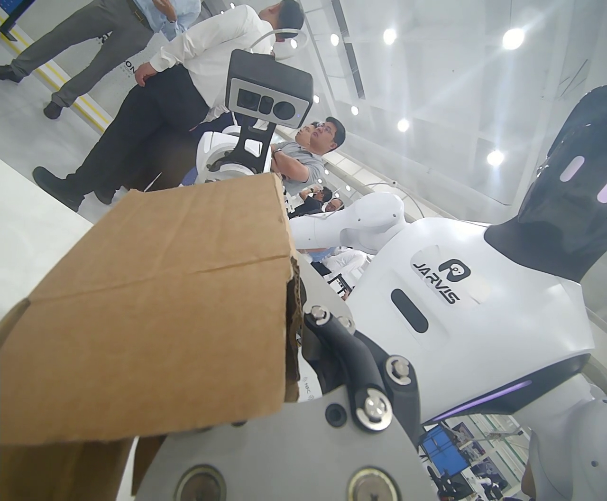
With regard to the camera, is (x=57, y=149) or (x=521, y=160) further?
(x=521, y=160)

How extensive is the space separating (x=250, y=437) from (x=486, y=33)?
15.611ft

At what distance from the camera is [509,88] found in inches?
111.82

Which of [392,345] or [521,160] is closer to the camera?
[392,345]

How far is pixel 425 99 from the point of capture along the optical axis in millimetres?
3896

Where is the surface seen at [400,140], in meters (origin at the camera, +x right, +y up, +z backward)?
(2.411, 2.496, -4.841)

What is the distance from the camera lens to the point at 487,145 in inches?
139.15

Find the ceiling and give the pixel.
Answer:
(450, 71)

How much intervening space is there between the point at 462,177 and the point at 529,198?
508.7cm

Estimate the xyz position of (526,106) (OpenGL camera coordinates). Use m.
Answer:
(3.261, 2.056, -2.804)

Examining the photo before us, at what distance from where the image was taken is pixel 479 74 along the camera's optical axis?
3028 mm

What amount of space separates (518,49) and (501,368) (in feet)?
14.661

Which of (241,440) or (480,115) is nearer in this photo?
(241,440)

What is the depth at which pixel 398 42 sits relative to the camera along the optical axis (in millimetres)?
3627

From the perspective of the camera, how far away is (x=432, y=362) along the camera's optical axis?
0.271 meters

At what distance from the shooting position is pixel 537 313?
0.238 metres

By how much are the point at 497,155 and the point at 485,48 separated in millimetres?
1578

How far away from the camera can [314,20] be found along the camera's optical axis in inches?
173.43
